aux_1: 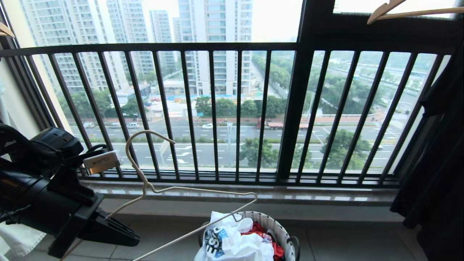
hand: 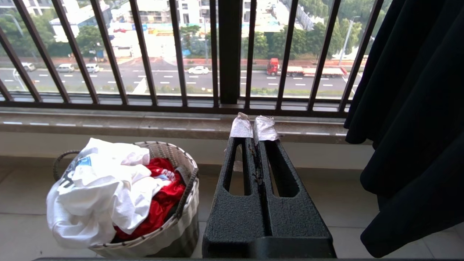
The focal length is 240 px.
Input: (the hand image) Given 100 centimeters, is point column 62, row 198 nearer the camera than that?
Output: Yes
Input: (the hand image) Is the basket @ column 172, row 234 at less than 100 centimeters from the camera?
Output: Yes
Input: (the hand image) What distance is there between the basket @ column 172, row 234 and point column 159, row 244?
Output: 3.6 centimeters
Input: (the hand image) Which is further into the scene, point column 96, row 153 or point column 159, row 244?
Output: Point column 96, row 153
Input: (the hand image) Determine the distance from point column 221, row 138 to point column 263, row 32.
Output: 42.6 centimeters
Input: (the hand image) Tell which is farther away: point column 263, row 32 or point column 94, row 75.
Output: Point column 94, row 75
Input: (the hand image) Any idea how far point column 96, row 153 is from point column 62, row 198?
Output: 15.6 centimeters
